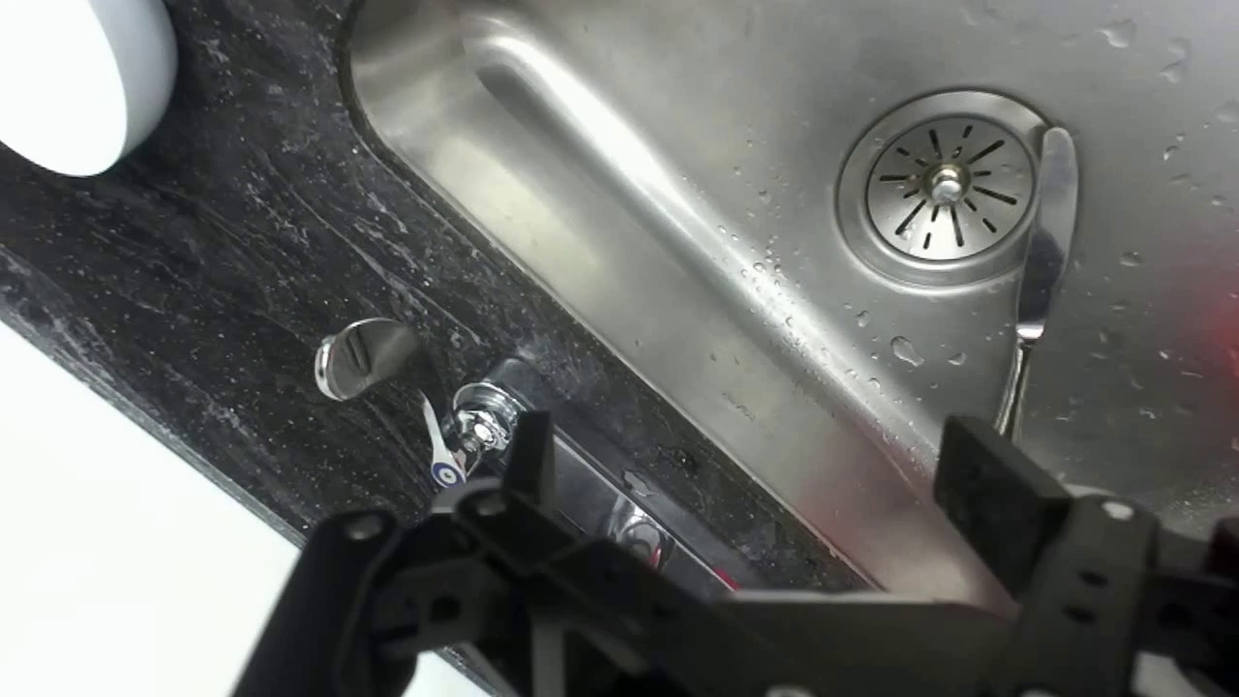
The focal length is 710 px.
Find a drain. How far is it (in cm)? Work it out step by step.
Position in the image: (940, 170)
Edges: (921, 284), (951, 92)
Size in pixels = sqrt((951 - 921)^2 + (284 - 92)^2) = 194 px
True size ≈ 10.7 cm
Distance = focal length * true size / size in pixels = 710 * 10.7 / 194 = 39.2 cm
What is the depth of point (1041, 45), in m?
0.33
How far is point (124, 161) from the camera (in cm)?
37.8
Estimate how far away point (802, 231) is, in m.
0.42
